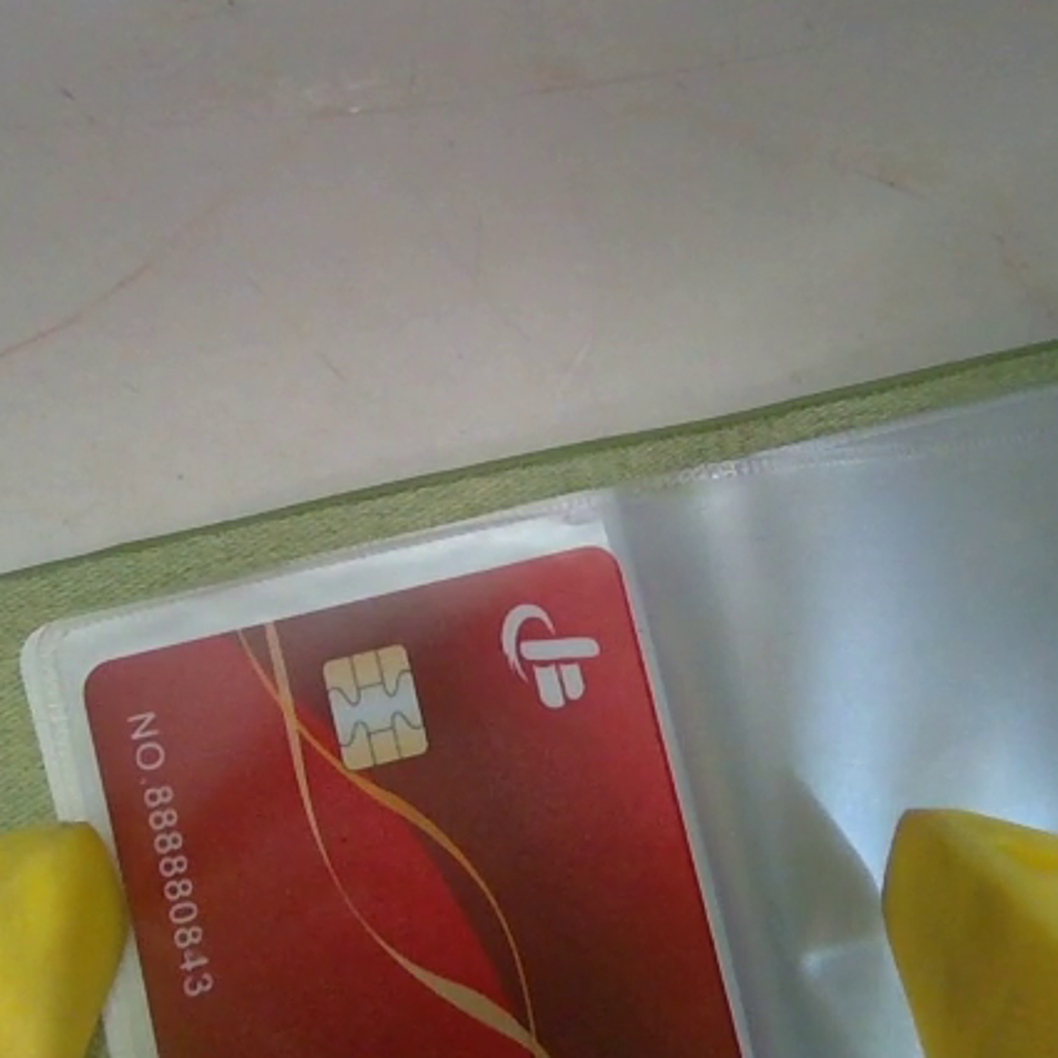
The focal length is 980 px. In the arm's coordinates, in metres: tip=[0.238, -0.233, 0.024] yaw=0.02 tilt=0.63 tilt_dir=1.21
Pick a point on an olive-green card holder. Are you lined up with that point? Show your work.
Olive-green card holder: at (304, 524)
Spot straight below the gripper: (479, 851)
Error right in the picture ~ -0.017 m
Error up in the picture ~ 0.033 m
Picture right, in the arm's axes = (cos(yaw), sin(yaw)) = (cos(0.02), sin(0.02)) = (1.000, 0.020)
Picture up, in the arm's axes = (-sin(yaw), cos(yaw)) = (-0.020, 1.000)
Move = error right * picture right + error up * picture up = -0.017 * (1.000, 0.020) + 0.033 * (-0.020, 1.000) = (-0.018, 0.033) m
New position = tip + move = (0.238, -0.233) + (-0.018, 0.033) = (0.220, -0.200) m
Distance to move = sqrt((-0.018)**2 + 0.033**2) = 0.038 m
Lined up (within 0.02 m)? 0.038 >= 0.02, so no
